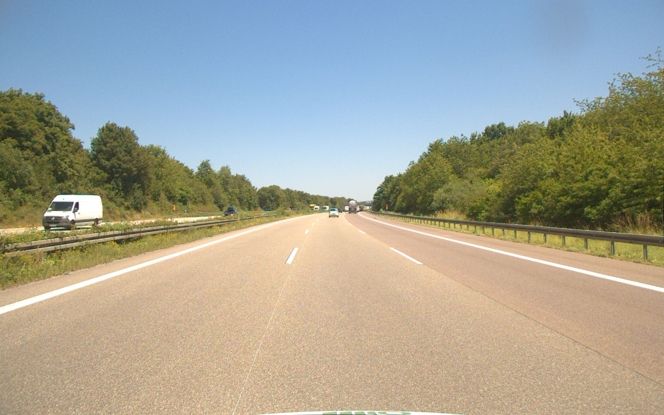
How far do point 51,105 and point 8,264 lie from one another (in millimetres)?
67802

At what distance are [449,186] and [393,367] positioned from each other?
70.5 m

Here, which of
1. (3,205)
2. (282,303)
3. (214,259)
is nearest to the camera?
(282,303)

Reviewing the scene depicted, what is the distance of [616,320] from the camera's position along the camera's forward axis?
7.92 m

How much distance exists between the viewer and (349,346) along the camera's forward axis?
20.6ft

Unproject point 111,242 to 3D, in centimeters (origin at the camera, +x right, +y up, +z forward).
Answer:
(-812, -130, 2004)

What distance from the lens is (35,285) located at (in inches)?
450

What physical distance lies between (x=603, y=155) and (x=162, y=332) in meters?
33.1

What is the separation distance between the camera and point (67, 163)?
2572 inches

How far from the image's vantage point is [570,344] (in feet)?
20.9

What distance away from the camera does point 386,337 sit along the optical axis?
269 inches

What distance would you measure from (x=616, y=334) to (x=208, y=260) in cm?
1228

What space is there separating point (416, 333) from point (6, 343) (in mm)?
4847

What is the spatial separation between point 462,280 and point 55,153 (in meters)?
68.8

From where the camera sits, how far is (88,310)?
849 cm

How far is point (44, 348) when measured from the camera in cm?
623

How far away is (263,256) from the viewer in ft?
60.2

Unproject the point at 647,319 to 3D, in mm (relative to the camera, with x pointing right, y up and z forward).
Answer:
(4369, -1549, 7861)

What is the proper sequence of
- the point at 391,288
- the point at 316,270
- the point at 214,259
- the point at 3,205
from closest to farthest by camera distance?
the point at 391,288
the point at 316,270
the point at 214,259
the point at 3,205

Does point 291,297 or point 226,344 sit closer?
point 226,344

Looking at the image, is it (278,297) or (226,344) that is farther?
(278,297)

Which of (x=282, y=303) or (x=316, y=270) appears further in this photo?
(x=316, y=270)

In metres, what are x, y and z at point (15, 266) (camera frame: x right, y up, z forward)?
(-7.17, -1.33, 12.44)
